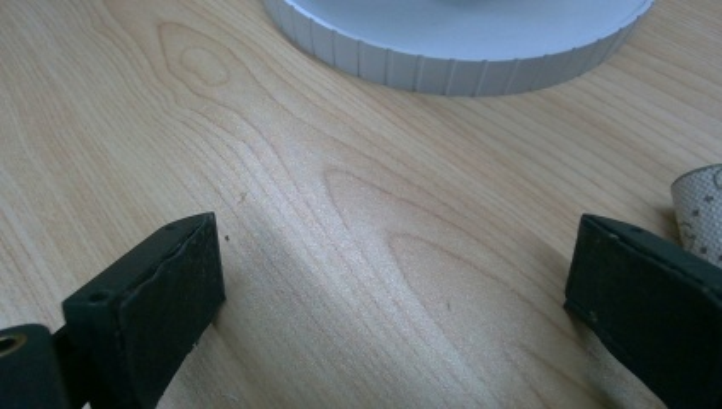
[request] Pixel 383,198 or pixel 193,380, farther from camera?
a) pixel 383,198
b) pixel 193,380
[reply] a
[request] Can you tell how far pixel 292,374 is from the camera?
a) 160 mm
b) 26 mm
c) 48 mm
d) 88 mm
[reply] d
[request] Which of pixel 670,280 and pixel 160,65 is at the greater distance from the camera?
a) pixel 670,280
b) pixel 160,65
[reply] b
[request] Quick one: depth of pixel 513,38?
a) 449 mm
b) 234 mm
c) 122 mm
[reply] c
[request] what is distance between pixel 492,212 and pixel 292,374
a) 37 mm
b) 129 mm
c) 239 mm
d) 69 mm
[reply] d
